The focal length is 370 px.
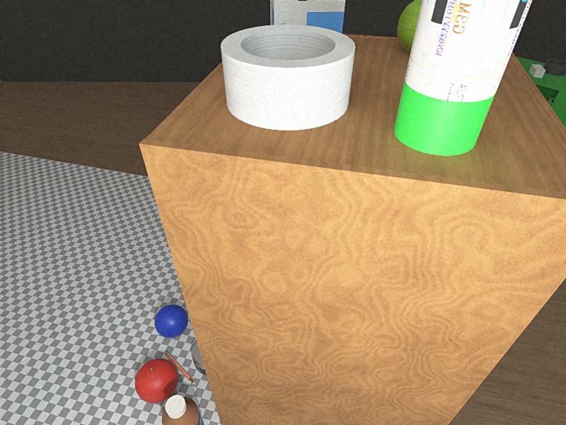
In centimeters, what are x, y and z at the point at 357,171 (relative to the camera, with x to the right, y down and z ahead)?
(5.0, -2.8, 24.7)

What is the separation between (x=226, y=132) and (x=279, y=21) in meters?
0.16

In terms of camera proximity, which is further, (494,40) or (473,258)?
(473,258)

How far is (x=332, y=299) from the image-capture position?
13.42 inches

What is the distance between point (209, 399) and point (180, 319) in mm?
165

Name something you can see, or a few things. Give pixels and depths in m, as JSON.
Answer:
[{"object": "bottle", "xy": [181, 411], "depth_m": 0.566}, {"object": "pencil", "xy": [179, 366], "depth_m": 0.748}, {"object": "ball", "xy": [171, 321], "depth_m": 0.763}]

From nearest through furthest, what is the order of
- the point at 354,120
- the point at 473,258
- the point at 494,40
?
1. the point at 494,40
2. the point at 473,258
3. the point at 354,120

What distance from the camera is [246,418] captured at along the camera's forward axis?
0.59 m

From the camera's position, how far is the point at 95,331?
816 millimetres

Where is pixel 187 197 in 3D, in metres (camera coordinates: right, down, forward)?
(-0.077, -0.012, 0.297)

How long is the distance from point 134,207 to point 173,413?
2.334 ft

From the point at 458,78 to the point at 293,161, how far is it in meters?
0.11

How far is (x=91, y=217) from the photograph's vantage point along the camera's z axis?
1.10 m

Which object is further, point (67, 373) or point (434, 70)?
point (67, 373)

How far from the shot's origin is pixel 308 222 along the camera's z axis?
285 millimetres

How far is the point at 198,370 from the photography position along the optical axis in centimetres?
73.9

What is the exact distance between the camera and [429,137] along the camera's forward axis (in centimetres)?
25.6

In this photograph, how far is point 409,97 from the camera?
0.839 feet
